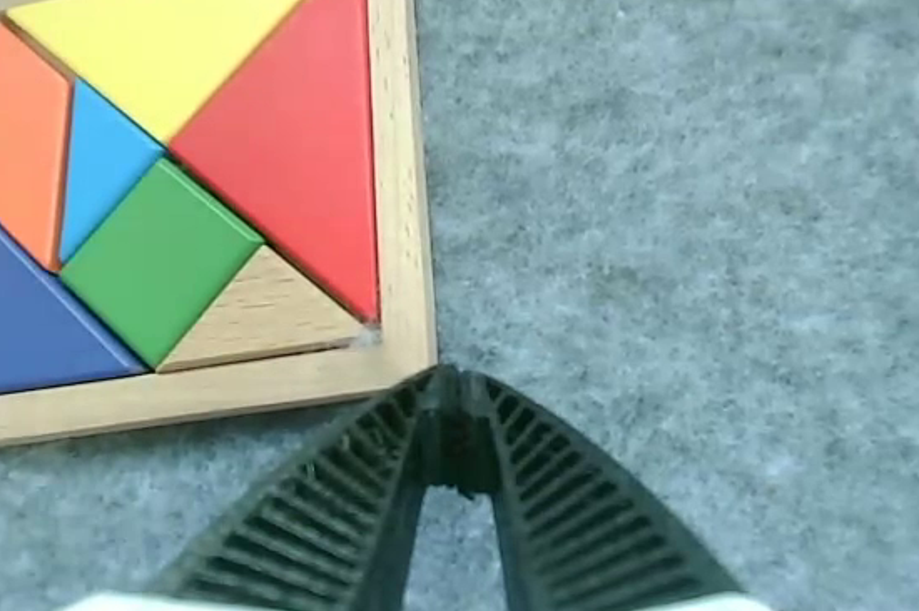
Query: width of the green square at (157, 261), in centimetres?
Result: I'd put it at 3.4 centimetres.
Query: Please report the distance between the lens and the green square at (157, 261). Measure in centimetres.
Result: Maybe 16.0 centimetres.
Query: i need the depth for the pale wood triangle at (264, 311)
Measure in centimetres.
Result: Around 15.2 centimetres.
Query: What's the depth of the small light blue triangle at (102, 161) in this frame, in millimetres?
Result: Roughly 170 millimetres.
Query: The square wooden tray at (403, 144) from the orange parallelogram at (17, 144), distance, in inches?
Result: About 3.7 inches, straight-line.
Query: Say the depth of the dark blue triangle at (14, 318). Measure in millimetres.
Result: 162 millimetres, roughly.
